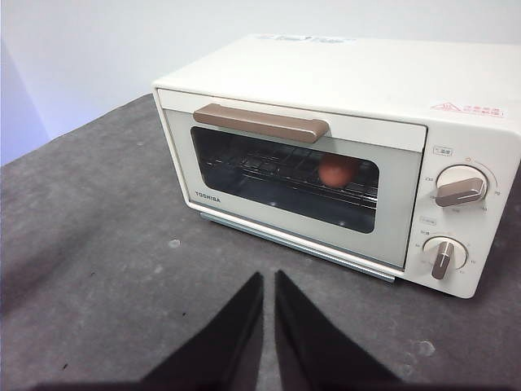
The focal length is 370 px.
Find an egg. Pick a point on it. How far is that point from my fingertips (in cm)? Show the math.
Where the fingertips would meet: pixel (269, 282), depth ≈ 12.3 cm
Egg: pixel (337, 169), depth ≈ 34.9 cm
Ahead = object depth − fingertip depth = 34.9 − 12.3 = 22.6 cm
Right of the fingertips ≈ 6.6 cm
Down from the fingertips ≈ -5.4 cm
Straight-line distance = √(ahead² + right² + down²) = √(22.6² + 6.6² + (-5.4)²) = 24.2 cm
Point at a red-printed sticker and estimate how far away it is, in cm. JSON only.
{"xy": [448, 106], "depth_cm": 29.0}
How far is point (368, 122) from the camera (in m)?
0.30
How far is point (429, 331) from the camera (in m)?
0.36
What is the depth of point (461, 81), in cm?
32.4
